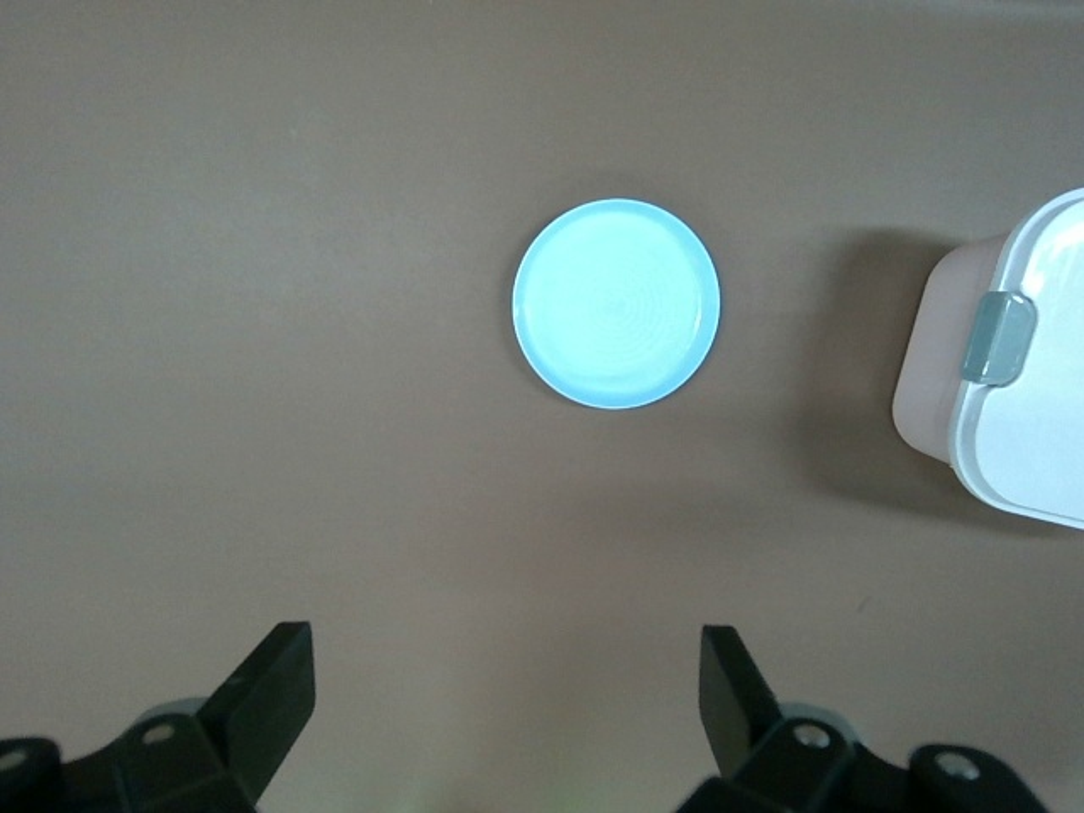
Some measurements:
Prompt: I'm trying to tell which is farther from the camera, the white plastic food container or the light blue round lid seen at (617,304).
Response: the light blue round lid

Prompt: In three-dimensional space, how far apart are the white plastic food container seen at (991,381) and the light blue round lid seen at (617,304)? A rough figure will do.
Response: 297 mm

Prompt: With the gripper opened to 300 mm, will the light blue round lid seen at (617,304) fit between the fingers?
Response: yes

